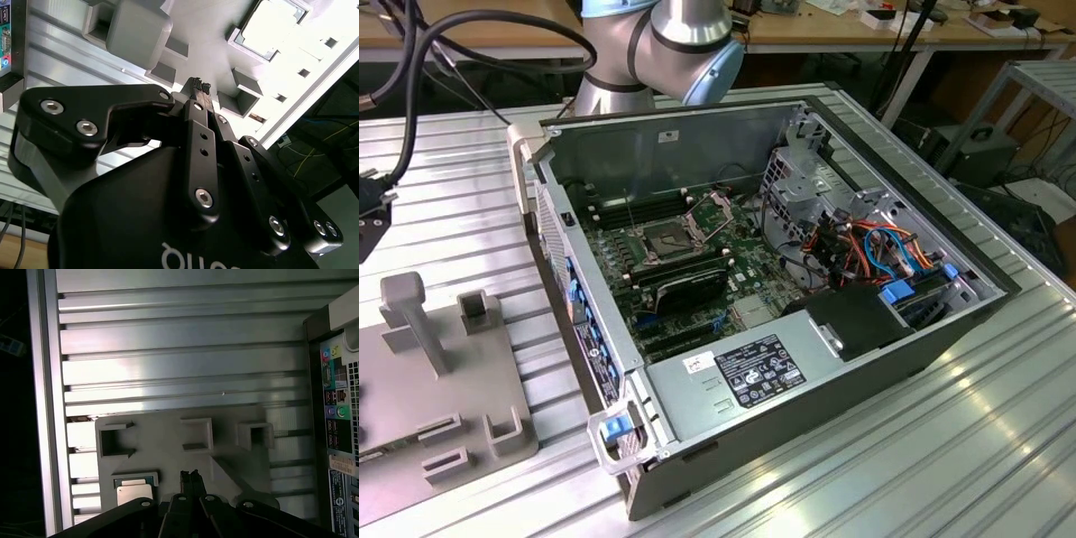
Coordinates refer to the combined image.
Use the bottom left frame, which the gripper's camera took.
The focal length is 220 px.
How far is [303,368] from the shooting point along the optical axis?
0.29 metres

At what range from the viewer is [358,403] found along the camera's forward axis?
0.742 ft

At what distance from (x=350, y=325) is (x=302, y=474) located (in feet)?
0.60

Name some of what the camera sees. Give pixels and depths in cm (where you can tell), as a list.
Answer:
- grey holder plate (169,457): 28.1 cm
- ribbed table (169,364): 28.6 cm
- cpu (134,495)

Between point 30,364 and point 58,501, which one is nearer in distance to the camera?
point 58,501

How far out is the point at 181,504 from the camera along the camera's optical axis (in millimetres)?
106

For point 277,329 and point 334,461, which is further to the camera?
point 277,329

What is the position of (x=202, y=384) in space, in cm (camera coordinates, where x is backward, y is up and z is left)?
(-28.8, 3.0, -3.1)

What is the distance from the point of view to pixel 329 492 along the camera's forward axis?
27.6 cm

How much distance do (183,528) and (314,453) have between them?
0.26 metres

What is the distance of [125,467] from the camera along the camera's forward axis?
0.919ft

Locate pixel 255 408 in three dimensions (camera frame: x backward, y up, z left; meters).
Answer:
(-0.286, -0.001, -0.100)

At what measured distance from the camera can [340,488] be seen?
276 mm

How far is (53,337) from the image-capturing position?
28.3cm

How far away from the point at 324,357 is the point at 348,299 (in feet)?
0.23

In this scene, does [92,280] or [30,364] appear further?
[30,364]

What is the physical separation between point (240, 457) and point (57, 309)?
0.30m

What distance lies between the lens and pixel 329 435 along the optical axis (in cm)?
27.0
